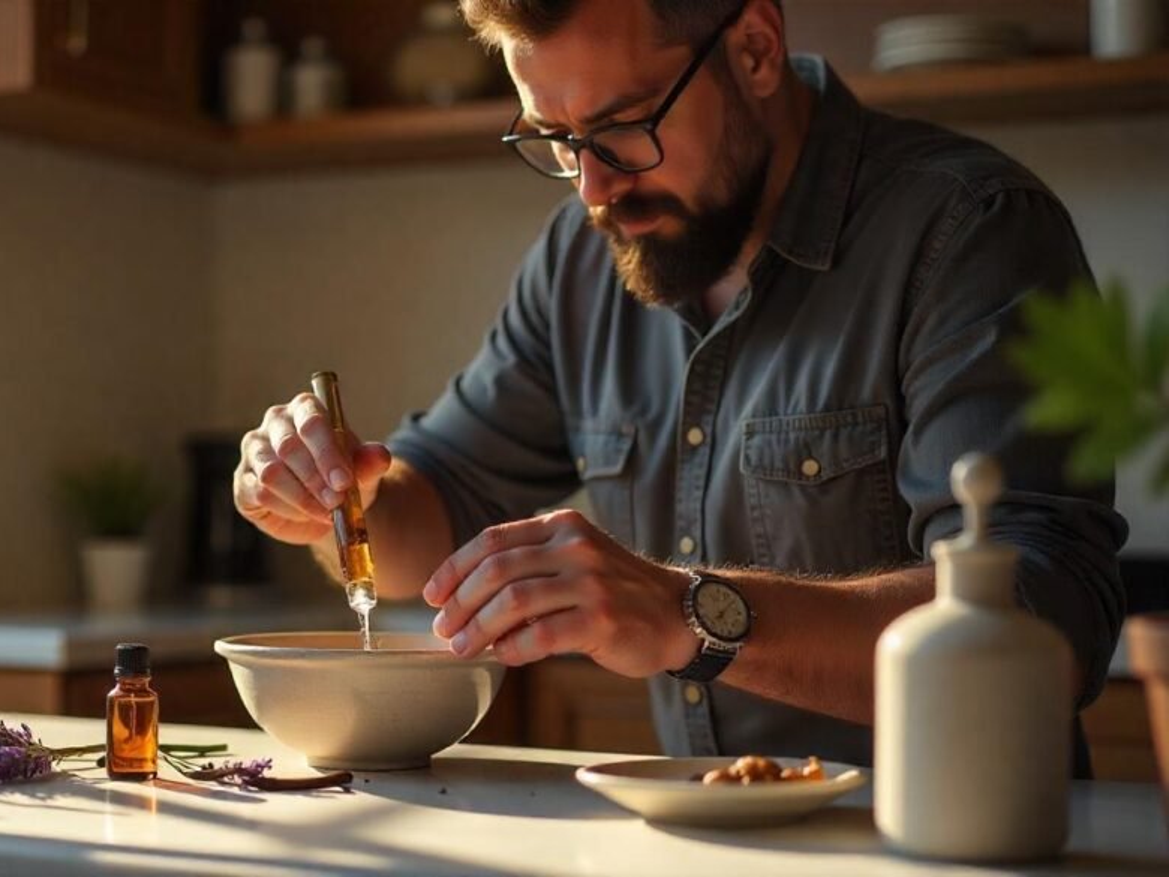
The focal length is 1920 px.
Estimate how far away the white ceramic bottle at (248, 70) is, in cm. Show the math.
Edges: (255, 15), (246, 125)
Actual size ≈ 21.7 cm
Size in the image = sqrt((255 - 246)^2 + (125 - 15)^2) = 110 px
Distance = focal length * actual size / size in the image = 1920 * 21.7 / 110 = 378.8 cm
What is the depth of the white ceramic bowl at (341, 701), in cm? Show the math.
Edges: (230, 674), (505, 674)
Actual size ≈ 21.0 cm
Size in the image = 505 - 230 = 275 px
Distance = focal length * actual size / size in the image = 1920 * 21.0 / 275 = 146.6 cm
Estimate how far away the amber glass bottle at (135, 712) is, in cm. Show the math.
Edges: (133, 643), (131, 781)
Actual size ≈ 10.5 cm
Size in the image = sqrt((133 - 131)^2 + (781 - 643)^2) = 138 px
Distance = focal length * actual size / size in the image = 1920 * 10.5 / 138 = 146.1 cm
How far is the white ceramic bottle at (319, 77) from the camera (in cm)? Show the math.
Edges: (314, 34), (314, 118)
Actual size ≈ 16.8 cm
Size in the image = 118 - 34 = 84 px
Distance = focal length * actual size / size in the image = 1920 * 16.8 / 84 = 384.0 cm
